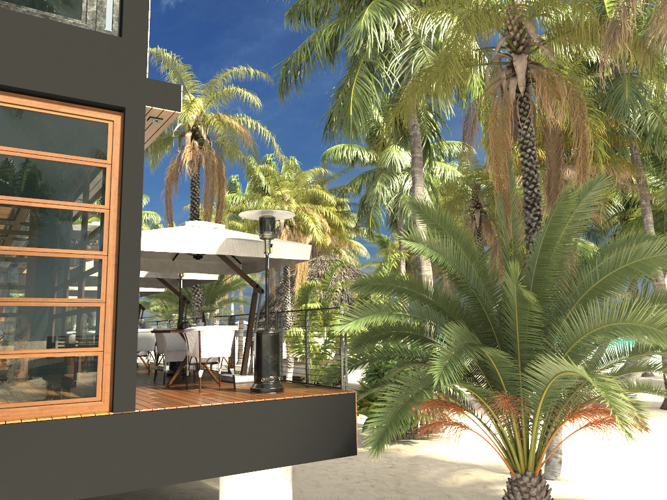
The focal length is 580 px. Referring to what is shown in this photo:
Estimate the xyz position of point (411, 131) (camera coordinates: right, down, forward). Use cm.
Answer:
(215, -296, 1596)

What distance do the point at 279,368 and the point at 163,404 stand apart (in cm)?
147

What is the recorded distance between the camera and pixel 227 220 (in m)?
46.4

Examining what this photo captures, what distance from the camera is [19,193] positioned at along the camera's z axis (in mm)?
5200

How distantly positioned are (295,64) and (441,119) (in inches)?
186

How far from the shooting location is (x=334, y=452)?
21.2 feet

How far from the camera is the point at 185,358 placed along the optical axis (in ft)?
26.0

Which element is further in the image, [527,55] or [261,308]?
[261,308]

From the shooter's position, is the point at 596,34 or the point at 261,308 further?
the point at 261,308

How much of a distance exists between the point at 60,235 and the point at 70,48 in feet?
5.91

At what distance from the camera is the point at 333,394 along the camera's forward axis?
6.55 metres

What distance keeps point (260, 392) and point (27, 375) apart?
2.50 meters

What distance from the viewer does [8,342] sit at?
4.99 m

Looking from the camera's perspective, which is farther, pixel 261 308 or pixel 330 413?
pixel 261 308

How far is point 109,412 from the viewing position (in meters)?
5.30

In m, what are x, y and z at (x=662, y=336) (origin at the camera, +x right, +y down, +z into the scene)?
(3.23, 0.96, 5.68)

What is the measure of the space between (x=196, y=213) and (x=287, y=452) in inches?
658

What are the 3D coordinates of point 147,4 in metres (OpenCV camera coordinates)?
(-1.94, -2.44, 6.01)

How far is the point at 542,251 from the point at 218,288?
17.0 metres

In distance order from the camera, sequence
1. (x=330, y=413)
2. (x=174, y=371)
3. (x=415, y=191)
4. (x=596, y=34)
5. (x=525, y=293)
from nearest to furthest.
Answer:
(x=525, y=293), (x=330, y=413), (x=174, y=371), (x=596, y=34), (x=415, y=191)

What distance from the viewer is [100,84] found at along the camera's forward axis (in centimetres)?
563

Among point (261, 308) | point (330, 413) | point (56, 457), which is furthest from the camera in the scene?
point (261, 308)

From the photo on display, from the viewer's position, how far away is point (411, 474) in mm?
9773
